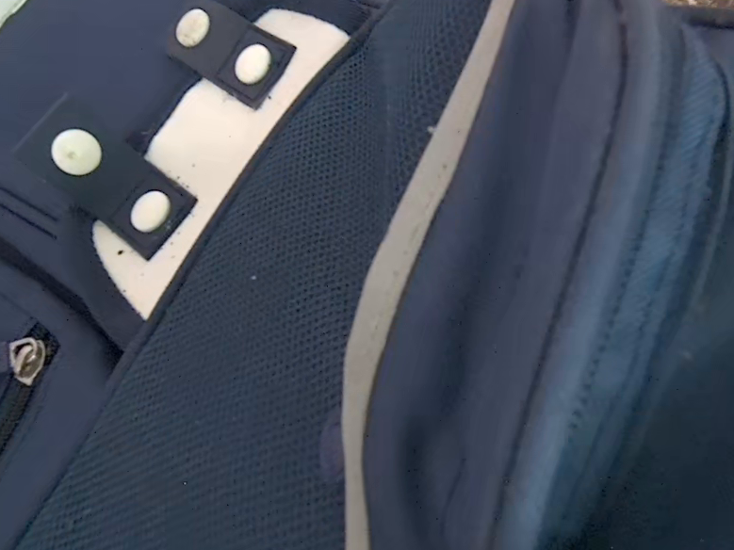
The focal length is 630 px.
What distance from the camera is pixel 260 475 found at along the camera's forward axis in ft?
0.449

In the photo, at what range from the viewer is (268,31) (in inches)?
10.76

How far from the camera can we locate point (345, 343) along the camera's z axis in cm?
13.6

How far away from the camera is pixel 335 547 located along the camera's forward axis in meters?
0.123

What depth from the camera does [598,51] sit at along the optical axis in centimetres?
8.7

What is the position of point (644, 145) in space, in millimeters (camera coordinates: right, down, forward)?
(36, -16, 76)

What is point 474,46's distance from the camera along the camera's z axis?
0.117 meters

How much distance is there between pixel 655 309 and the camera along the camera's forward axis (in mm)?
81

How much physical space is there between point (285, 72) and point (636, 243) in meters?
0.215

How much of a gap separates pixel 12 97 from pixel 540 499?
0.887ft

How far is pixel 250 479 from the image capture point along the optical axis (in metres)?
0.138

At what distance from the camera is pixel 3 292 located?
256 mm

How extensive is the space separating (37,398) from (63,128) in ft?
0.307

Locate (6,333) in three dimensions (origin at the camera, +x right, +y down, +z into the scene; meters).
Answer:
(-0.123, 0.019, 0.251)

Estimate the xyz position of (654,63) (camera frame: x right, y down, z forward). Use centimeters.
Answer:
(3.8, -2.6, 7.8)

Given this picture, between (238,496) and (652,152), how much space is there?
0.104 m
